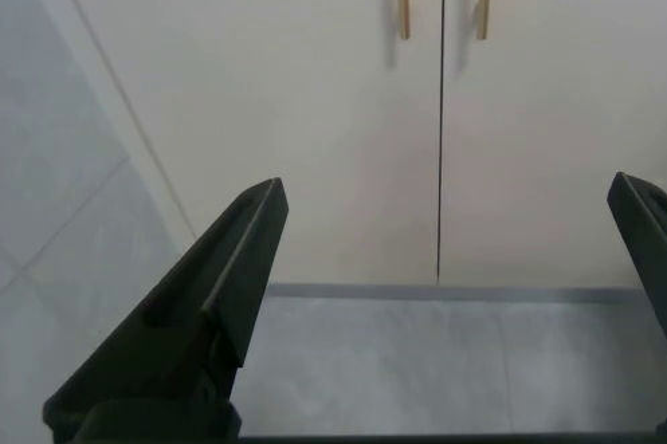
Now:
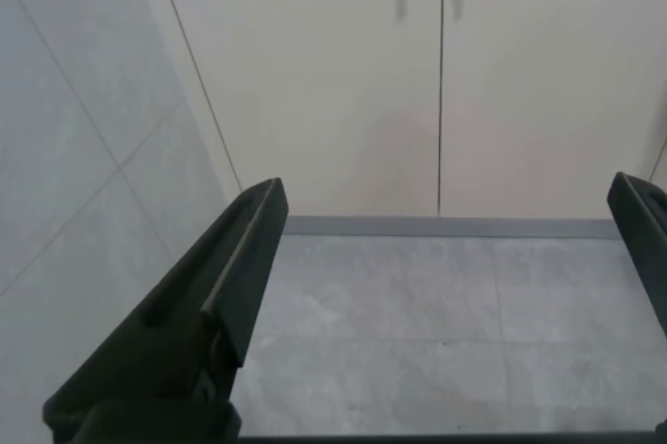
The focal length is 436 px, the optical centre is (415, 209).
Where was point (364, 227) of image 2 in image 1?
[352, 289]
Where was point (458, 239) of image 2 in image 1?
[461, 301]
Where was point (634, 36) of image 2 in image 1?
out of view
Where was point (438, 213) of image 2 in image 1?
[437, 280]
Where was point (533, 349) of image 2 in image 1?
out of view
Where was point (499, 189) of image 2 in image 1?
[511, 258]
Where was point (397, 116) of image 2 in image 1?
[388, 180]
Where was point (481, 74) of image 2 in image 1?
[491, 135]
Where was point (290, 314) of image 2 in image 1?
[263, 403]
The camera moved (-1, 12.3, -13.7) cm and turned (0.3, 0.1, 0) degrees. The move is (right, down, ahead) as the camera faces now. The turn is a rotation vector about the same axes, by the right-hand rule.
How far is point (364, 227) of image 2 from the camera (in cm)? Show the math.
Match in image 1: (352, 289)
Lens distortion: small
Without the rotation = (352, 289) rotated by (-0.3, -0.1, 0) degrees = (351, 291)
Disparity in y = 291 − 227 = 64 px
Pixels from centre = 291 − 209 = 82 px
Depth = (focal length × move down − pixels from centre × move ahead) / disparity = (436 × 12.3 − 82 × (-13.7)) / 64 = (5362.8 − (-1123.4)) / 64 = 6486.2 / 64 = 101.3 cm
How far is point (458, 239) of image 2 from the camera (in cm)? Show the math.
Match in image 1: (461, 301)
Lens distortion: small
Without the rotation = (461, 301) rotated by (-0.3, -0.1, 0) degrees = (460, 303)
Disparity in y = 303 − 239 = 64 px
Pixels from centre = 303 − 209 = 94 px
Depth = (focal length × move down − pixels from centre × move ahead) / disparity = (436 × 12.3 − 94 × (-13.7)) / 64 = (5362.8 − (-1287.8)) / 64 = 6650.6 / 64 = 103.9 cm
